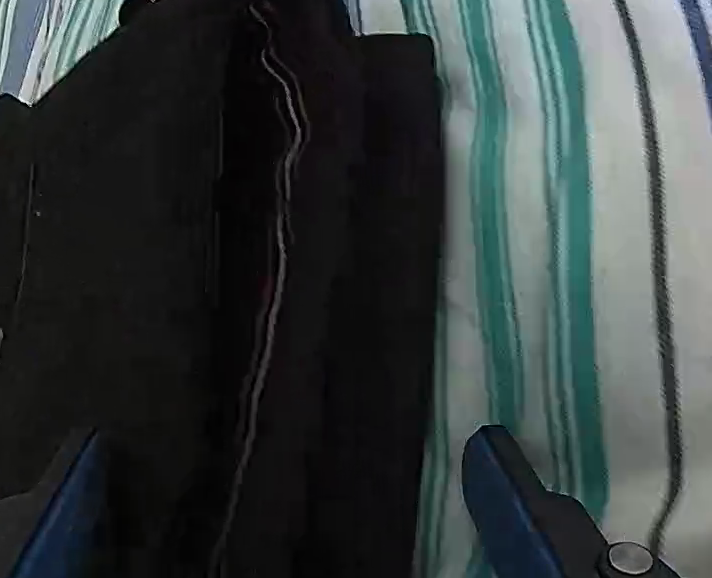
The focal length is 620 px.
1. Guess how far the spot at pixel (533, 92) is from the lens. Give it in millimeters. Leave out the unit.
130
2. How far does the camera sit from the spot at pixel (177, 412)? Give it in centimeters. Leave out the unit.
11.0
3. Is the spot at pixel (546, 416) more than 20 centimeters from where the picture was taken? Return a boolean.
false
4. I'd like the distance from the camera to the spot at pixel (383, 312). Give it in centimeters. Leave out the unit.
12.6
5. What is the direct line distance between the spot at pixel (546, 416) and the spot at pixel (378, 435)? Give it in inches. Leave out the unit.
1.3
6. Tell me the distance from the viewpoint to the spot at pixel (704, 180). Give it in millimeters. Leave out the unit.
100
